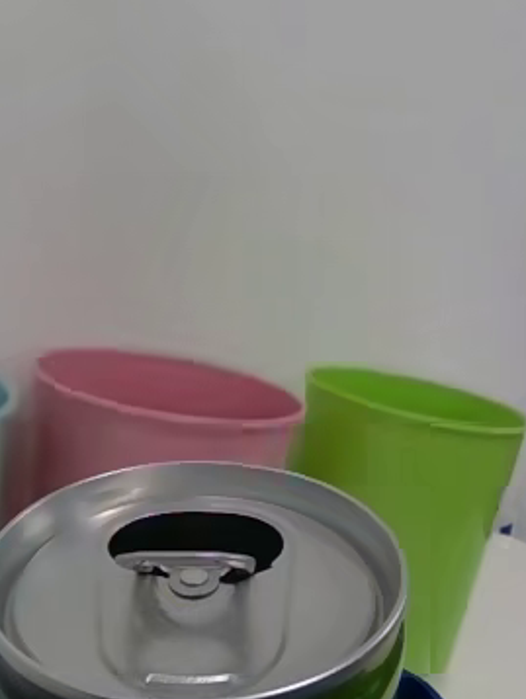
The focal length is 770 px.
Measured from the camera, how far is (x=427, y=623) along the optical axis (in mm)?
530

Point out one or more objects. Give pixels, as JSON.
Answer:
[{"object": "can", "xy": [196, 658]}]

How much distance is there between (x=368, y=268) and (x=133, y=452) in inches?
13.54

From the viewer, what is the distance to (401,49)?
2.061 feet

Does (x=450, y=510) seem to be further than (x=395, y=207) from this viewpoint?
No

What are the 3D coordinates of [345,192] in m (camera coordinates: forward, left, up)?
(0.627, -0.064, 0.122)

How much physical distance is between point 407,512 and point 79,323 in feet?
0.822

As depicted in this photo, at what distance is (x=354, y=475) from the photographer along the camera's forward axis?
1.686 feet

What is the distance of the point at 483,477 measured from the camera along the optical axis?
1.684ft

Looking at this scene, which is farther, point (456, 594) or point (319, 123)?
point (319, 123)

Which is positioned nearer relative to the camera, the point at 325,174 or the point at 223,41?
the point at 223,41

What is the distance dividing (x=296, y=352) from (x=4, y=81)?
304 mm

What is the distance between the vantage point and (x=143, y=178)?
0.510 m

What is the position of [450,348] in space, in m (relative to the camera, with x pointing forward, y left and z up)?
(0.776, -0.184, -0.001)

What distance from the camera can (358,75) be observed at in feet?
1.988

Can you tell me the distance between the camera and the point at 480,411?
60.7 centimetres

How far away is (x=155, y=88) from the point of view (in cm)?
50.2

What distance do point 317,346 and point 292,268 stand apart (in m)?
0.078
